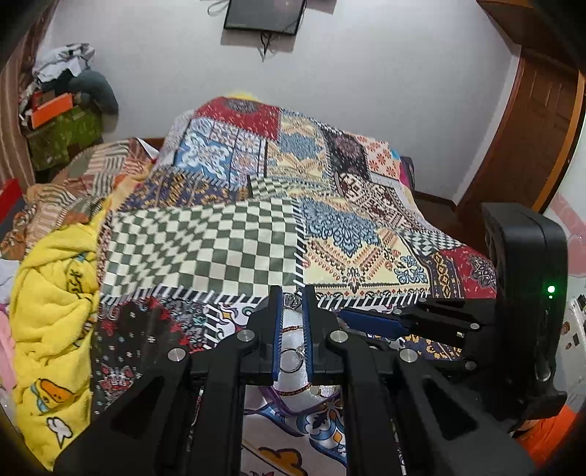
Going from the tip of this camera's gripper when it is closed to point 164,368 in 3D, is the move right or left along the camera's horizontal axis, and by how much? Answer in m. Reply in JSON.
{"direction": "left", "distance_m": 0.040}

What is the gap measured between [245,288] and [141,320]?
0.110m

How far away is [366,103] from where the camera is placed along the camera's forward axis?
122.0cm

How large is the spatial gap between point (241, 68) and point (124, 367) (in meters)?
1.380

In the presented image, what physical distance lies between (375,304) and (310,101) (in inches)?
51.89

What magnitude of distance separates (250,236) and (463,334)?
0.675 feet

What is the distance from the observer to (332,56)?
3.248ft

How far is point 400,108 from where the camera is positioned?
1242 mm

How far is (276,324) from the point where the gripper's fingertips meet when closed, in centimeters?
4.5

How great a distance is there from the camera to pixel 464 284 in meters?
0.277

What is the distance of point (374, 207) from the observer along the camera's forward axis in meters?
0.543

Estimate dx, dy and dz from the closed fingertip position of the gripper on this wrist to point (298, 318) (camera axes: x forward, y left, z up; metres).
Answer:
(0.047, -0.004, -0.034)

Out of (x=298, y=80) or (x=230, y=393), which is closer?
(x=230, y=393)

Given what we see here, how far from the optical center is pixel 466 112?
3.999 feet

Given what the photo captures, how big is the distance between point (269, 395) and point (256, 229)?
164 millimetres

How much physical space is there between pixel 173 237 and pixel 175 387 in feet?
0.723

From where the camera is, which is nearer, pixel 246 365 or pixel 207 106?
pixel 246 365

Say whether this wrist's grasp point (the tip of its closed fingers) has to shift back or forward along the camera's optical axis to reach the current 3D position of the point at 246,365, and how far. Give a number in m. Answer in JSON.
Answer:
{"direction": "back", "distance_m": 0.065}

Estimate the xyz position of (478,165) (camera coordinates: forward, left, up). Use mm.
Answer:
(1503, -1733, 659)

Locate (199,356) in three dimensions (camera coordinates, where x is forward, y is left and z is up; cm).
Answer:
(6.5, 3.3, -4.2)

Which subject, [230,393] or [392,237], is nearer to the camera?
[230,393]

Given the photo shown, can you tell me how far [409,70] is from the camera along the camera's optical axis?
3.391ft

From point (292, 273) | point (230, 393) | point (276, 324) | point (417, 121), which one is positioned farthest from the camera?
point (417, 121)

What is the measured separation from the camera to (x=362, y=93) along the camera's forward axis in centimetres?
116.7

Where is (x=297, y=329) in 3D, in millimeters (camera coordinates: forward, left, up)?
(171, -3, -76)

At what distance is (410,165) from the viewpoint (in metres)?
1.408

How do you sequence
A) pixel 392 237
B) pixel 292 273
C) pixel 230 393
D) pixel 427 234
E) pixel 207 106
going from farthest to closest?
1. pixel 207 106
2. pixel 427 234
3. pixel 392 237
4. pixel 292 273
5. pixel 230 393
